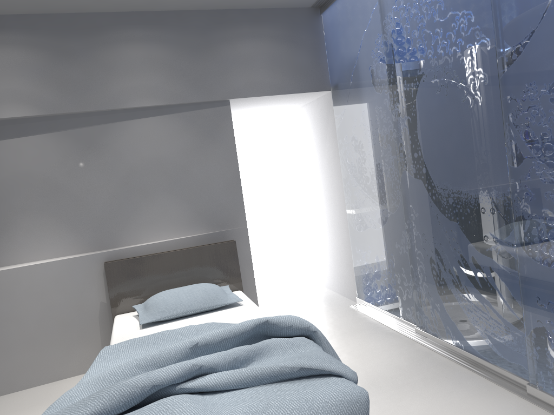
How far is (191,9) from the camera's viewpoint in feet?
12.9

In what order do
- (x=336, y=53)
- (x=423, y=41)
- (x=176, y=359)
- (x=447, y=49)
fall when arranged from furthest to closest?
(x=336, y=53), (x=423, y=41), (x=447, y=49), (x=176, y=359)

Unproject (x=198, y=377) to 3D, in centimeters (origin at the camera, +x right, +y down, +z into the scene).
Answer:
(-34, 73, 206)

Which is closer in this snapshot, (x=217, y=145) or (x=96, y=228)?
(x=96, y=228)

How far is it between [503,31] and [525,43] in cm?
15

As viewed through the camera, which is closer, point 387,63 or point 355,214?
point 387,63

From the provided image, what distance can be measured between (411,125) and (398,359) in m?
1.55

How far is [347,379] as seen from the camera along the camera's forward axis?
199 centimetres

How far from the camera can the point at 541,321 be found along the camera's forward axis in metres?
2.32

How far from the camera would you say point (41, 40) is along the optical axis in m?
3.61

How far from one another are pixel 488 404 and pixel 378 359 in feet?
2.76

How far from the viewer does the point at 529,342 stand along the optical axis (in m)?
2.42

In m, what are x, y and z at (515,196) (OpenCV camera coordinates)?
(1.17, -0.05, 2.36)

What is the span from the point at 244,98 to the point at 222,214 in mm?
1024

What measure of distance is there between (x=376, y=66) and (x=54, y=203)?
8.77 ft

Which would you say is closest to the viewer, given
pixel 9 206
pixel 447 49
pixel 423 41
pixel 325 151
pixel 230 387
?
pixel 230 387

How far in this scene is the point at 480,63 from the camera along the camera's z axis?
2488mm

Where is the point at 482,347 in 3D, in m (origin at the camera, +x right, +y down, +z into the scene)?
(1.21, 0.82, 2.81)

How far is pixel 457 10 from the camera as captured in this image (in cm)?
259

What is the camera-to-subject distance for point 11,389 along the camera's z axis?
349 centimetres

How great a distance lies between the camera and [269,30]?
4.17 metres

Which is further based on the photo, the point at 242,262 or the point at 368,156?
the point at 242,262

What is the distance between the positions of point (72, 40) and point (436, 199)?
293 cm
